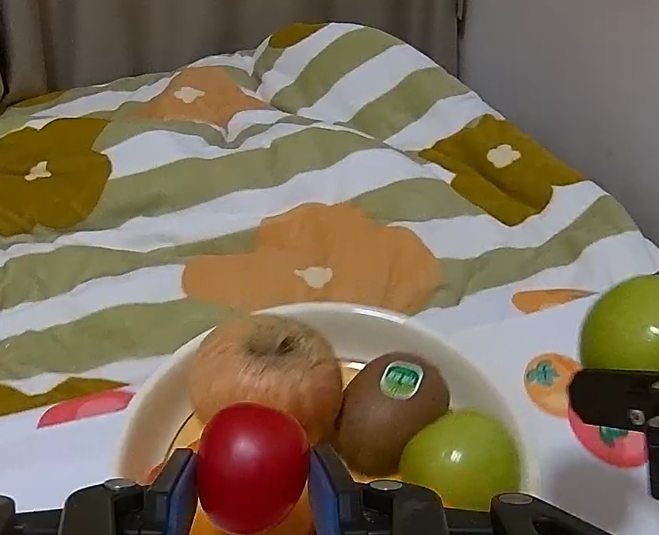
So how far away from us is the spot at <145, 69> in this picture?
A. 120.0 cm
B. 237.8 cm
A
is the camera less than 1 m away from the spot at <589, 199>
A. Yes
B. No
A
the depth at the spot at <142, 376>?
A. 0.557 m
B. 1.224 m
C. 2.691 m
A
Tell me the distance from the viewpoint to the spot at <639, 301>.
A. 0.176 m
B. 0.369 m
A
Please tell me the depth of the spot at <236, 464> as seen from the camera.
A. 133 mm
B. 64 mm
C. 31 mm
A
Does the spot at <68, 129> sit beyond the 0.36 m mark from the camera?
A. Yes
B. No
A
